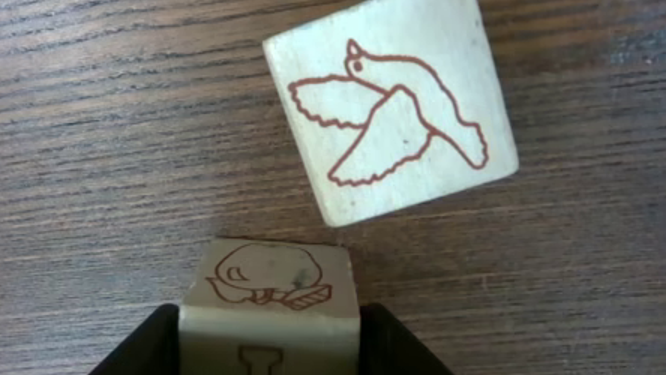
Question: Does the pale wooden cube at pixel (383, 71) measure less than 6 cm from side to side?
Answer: yes

